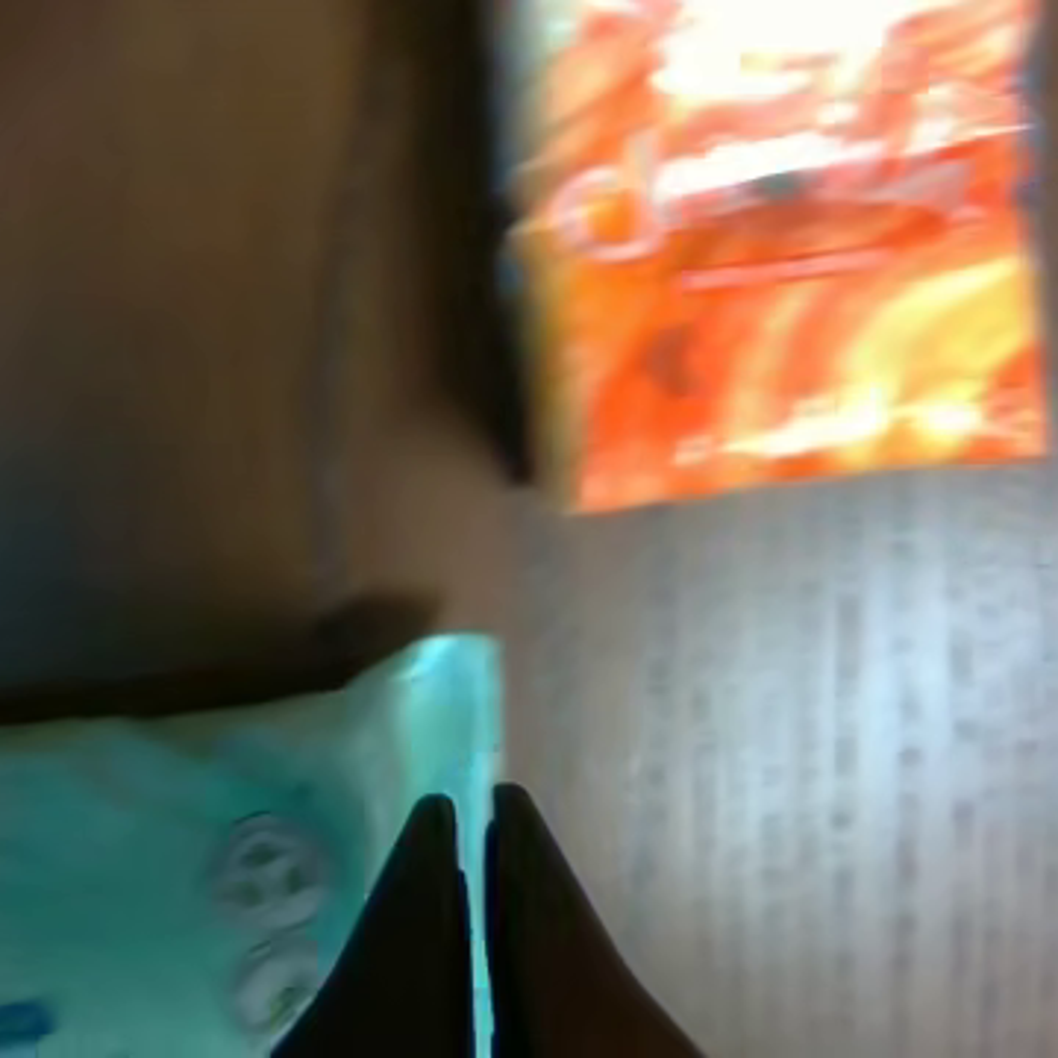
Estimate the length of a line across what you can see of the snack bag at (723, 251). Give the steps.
Physical span ≈ 5.5 cm
Edge pixels: (518, 256), (1030, 245)
Span in pixels = √((1030 - 518)² + (256 - 245)²) = 512 px
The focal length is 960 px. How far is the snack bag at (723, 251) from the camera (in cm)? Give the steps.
Distance from the camera = focal length × physical span / span in pixels = 960 × 5.5 / 512 = 10.3 cm
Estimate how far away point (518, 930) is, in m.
0.068
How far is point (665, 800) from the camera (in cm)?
13.3
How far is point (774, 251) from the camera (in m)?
0.101
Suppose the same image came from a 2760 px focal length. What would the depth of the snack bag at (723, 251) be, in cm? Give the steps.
Distance from the camera = focal length × physical span / span in pixels = 2760 × 5.5 / 512 = 29.6 cm
